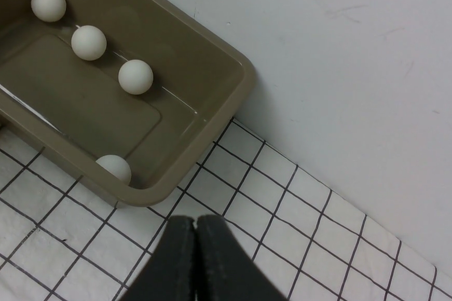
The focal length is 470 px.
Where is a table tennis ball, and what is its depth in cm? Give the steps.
Position in the image: (136, 75)
Opposite edges: (118, 77), (153, 77)
Apparent span = 153 - 118 = 35 px
Physical span ≈ 3.9 cm
Distance from the camera = focal length · physical span / apparent span = 470 · 3.9 / 35 = 52.4 cm
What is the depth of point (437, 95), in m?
0.424
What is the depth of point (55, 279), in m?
0.412
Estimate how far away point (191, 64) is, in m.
0.536
